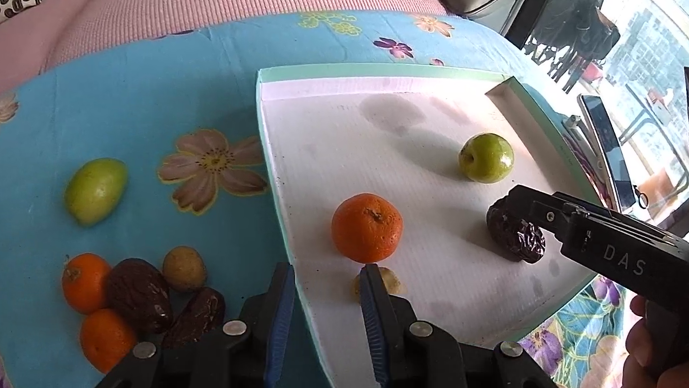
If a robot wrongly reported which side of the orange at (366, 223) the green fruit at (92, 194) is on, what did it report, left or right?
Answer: right
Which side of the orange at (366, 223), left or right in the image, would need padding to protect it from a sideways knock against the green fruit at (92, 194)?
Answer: left
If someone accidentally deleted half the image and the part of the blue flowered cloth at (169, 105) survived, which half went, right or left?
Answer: right
